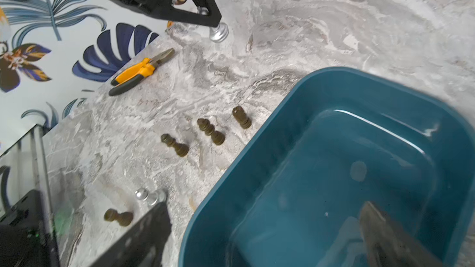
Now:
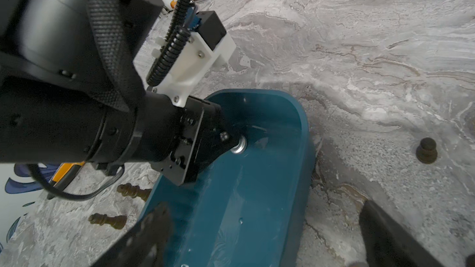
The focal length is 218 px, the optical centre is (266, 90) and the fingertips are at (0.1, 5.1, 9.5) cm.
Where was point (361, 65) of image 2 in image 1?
out of view
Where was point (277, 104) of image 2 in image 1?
[405, 104]
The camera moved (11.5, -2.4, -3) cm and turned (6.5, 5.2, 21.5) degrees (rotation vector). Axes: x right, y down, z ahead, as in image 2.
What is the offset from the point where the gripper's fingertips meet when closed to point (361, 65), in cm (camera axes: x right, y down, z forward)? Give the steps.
Same point in image 1: out of view, so can't triangulate
Estimated depth: about 27.8 cm
Right of the camera: about 12.2 cm
Down from the camera: about -2.9 cm
From the fingertips = (right, down, depth) - fingertips = (12.2, -2.9, 27.8) - (0.1, 5.1, 9.5) = (12.1, -8.0, 18.3) cm
Would the fingertips close on that exact spot? no
